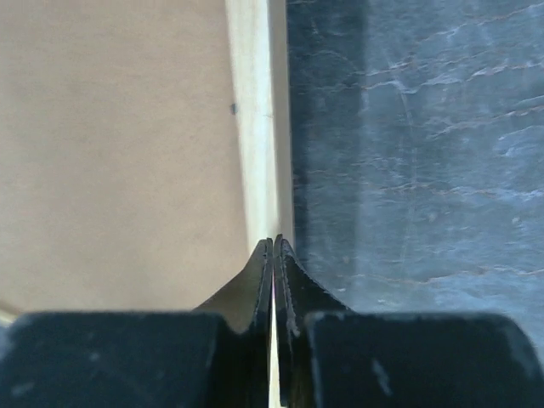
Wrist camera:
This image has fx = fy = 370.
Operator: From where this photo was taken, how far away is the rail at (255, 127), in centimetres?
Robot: Approx. 19.4 cm.
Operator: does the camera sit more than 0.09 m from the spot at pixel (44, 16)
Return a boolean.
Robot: True
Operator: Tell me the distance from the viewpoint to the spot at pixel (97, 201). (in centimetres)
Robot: Approx. 26.6 cm.
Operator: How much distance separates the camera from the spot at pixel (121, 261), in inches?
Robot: Approx. 11.3 in.
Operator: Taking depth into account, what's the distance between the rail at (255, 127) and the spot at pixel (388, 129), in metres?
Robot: Approx. 0.068 m.
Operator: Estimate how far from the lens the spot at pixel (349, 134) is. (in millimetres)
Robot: Approx. 192 mm.
